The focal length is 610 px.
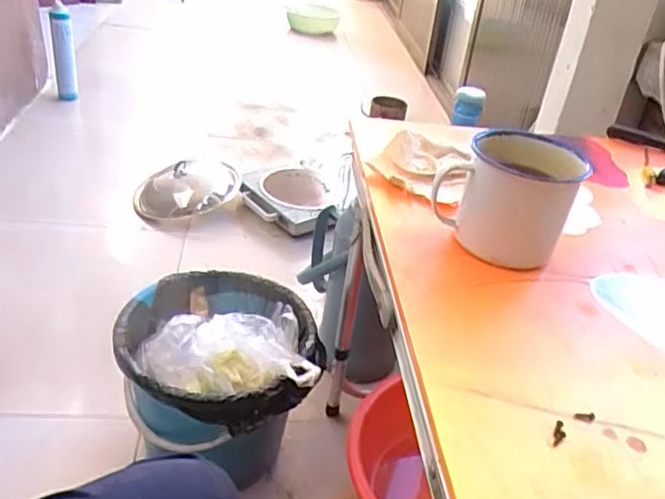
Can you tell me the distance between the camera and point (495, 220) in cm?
53.6

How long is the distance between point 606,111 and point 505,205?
0.635 m

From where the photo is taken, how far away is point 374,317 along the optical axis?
1004 millimetres

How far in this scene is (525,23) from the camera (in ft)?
5.487

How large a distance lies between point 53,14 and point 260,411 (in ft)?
6.502

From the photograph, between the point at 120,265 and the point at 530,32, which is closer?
the point at 120,265

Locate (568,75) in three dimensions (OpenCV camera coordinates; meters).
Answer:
(0.400, -0.295, 1.038)

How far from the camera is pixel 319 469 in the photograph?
98.3cm

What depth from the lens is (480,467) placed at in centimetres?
37.0

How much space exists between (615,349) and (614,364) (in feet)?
0.065

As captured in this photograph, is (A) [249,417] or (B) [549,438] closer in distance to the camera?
(B) [549,438]

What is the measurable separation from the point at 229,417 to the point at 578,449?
50.2 centimetres

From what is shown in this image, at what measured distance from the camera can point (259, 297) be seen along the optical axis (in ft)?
3.227

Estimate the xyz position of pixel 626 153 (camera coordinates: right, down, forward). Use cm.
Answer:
(37.7, -12.4, 78.7)

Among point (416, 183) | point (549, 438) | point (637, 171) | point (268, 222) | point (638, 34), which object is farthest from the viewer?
point (268, 222)

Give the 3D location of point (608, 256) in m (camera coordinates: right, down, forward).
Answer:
(0.266, 0.007, 0.590)

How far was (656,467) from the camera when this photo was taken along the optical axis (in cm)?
38.8

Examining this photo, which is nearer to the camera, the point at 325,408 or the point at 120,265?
the point at 325,408

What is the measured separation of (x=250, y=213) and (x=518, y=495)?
1.217 meters

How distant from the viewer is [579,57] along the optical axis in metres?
1.005

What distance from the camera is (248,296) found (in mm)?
987

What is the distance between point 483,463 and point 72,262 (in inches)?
52.61

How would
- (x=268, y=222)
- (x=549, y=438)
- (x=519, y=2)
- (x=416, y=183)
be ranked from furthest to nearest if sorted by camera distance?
(x=519, y=2), (x=268, y=222), (x=416, y=183), (x=549, y=438)
